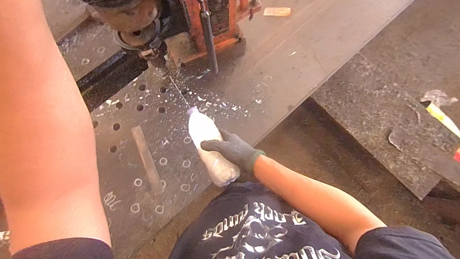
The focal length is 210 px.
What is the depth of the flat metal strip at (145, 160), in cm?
65.2
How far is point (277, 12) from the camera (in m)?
0.757
